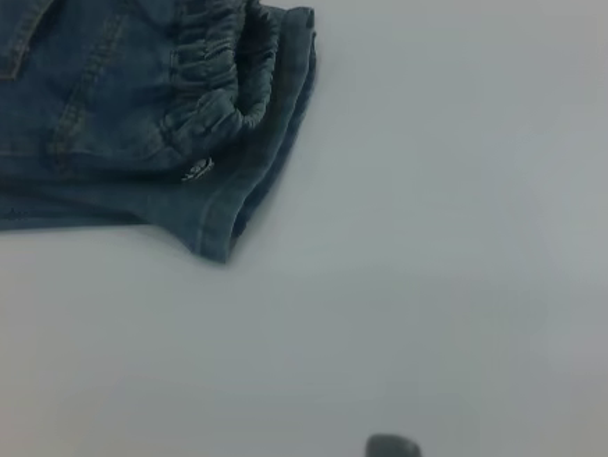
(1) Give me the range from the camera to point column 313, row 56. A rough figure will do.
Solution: From the lens, point column 313, row 56 is about 22 inches away.
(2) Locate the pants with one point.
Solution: column 82, row 107
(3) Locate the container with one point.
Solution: I don't see the container anywhere in the frame.
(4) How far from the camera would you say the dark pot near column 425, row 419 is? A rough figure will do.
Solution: I can't tell, because I don't see any dark pot.
